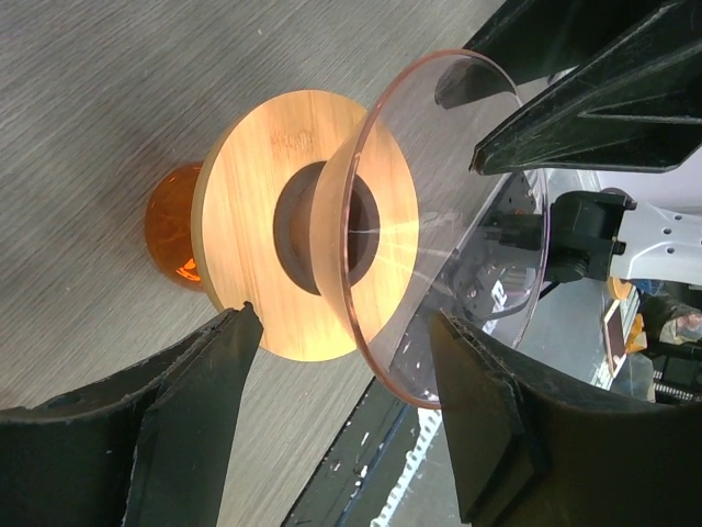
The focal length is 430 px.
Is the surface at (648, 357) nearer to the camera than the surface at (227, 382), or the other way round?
surface at (227, 382)

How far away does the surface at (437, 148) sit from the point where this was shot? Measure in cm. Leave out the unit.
17.3

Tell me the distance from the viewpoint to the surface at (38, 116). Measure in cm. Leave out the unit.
23.3

